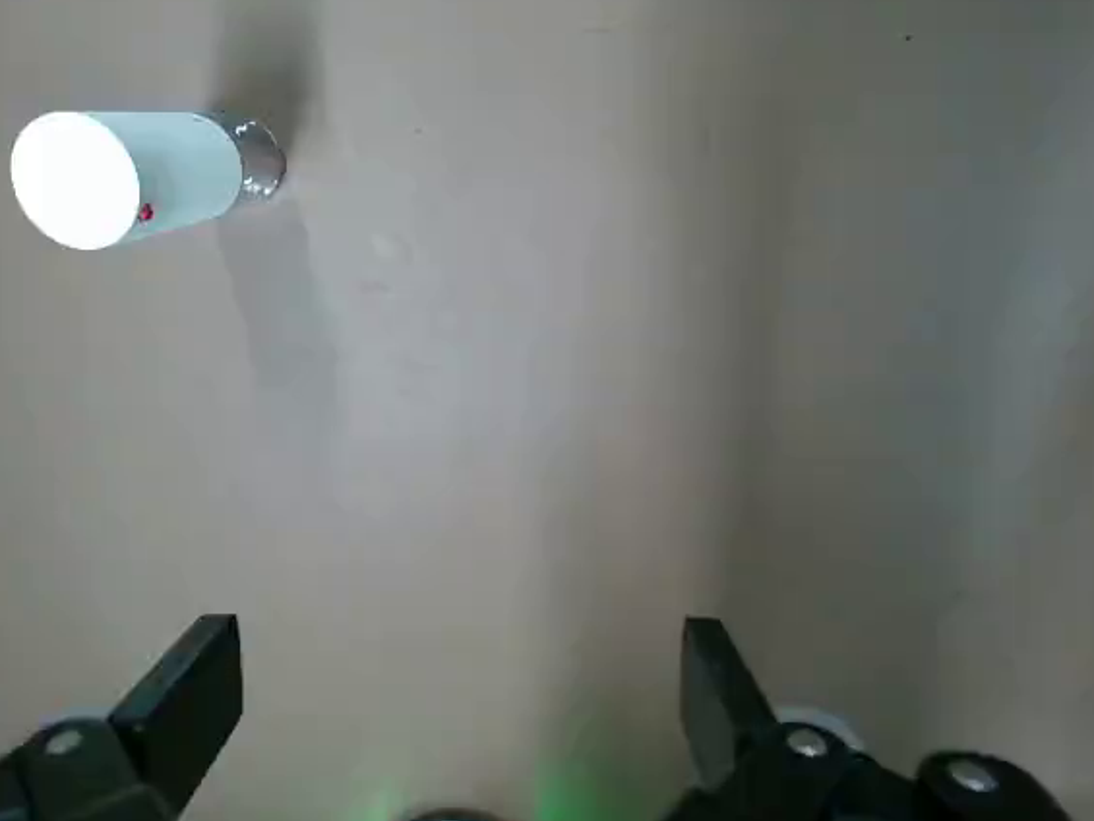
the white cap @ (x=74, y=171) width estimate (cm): 5.7
